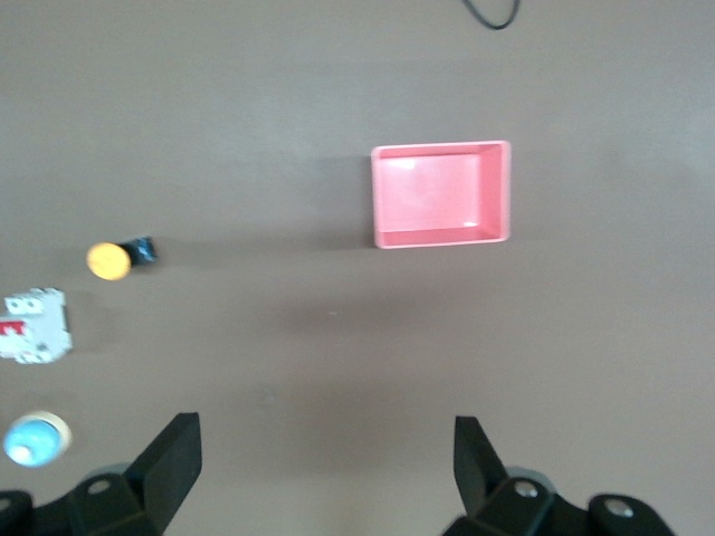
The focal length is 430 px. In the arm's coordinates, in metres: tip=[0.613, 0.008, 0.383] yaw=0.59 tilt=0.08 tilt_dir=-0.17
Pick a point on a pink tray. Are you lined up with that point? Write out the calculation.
Pink tray: at (440, 194)
Going straight down, the gripper lands at: (330, 265)
Gap right in the image ≈ 0.137 m
Gap up in the image ≈ 0.085 m
Image right, in the arm's axes = (cos(yaw), sin(yaw)) = (cos(0.59), sin(0.59)) = (0.831, 0.556)
Image up, in the arm's axes = (-sin(yaw), cos(yaw)) = (-0.556, 0.831)
Move = gap right × image right + gap up × image up = 0.137 × (0.831, 0.556) + 0.085 × (-0.556, 0.831) = (0.067, 0.147) m
Goal = tip + move = (0.613, 0.008) + (0.067, 0.147) = (0.680, 0.155) m
Length of the move = √(0.067² + 0.147²) = 0.162 m
Lined up (within 0.02 m)? 0.162 ≥ 0.02, so no
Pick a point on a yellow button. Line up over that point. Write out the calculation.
Yellow button: at (107, 261)
Going straight down, the gripper lands at: (330, 265)
Gap right in the image ≈ -0.232 m
Gap up in the image ≈ 0.023 m
Image right, in the arm's axes = (cos(yaw), sin(yaw)) = (cos(0.59), sin(0.59)) = (0.831, 0.556)
Image up, in the arm's axes = (-sin(yaw), cos(yaw)) = (-0.556, 0.831)
Move = gap right × image right + gap up × image up = -0.232 × (0.831, 0.556) + 0.023 × (-0.556, 0.831) = (-0.206, -0.110) m
Goal = tip + move = (0.613, 0.008) + (-0.206, -0.110) = (0.407, -0.102) m
Length of the move = √((-0.206)² + (-0.110)²) = 0.234 m
Lined up to begin with (within 0.02 m)? 0.234 ≥ 0.02, so no
